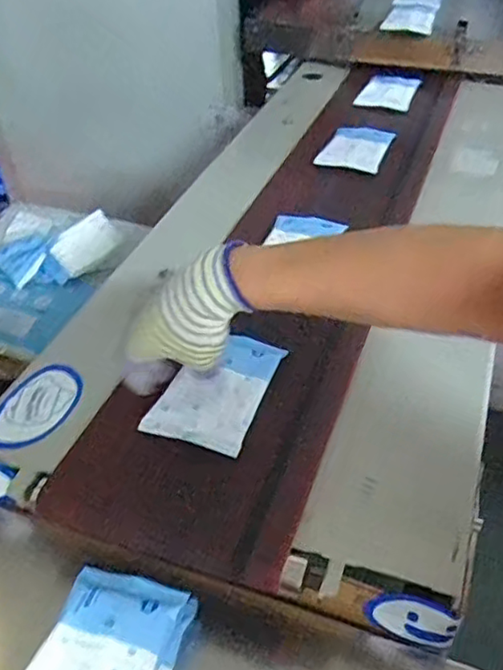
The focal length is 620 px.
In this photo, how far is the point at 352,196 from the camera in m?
1.128

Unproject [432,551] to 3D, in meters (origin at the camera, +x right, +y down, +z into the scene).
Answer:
(0.149, 0.179, 0.497)

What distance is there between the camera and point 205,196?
1067 mm

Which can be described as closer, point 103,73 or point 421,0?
point 421,0

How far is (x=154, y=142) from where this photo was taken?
1.444 metres

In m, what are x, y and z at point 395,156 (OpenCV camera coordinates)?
(0.256, -0.315, 1.103)

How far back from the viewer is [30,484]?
497 mm

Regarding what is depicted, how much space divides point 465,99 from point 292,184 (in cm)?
37.1

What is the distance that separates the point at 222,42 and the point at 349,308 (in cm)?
97.0

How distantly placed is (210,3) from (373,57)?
31.1cm

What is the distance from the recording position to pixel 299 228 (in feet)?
2.427

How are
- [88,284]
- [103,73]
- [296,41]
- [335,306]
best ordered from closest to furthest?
[335,306], [88,284], [296,41], [103,73]

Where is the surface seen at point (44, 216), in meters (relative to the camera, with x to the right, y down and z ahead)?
(-0.371, -0.212, 1.157)

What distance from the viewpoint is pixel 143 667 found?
1.370 ft

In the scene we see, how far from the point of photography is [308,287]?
1.397 ft

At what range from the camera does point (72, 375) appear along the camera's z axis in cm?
58.6

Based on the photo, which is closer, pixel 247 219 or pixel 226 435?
pixel 226 435

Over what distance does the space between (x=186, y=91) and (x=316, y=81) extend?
1.012ft

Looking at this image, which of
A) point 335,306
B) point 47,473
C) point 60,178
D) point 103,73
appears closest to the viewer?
point 335,306

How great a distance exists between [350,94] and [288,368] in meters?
0.780

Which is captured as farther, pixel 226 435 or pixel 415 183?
pixel 415 183

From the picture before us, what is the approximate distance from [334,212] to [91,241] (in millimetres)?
425

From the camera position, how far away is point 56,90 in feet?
4.639
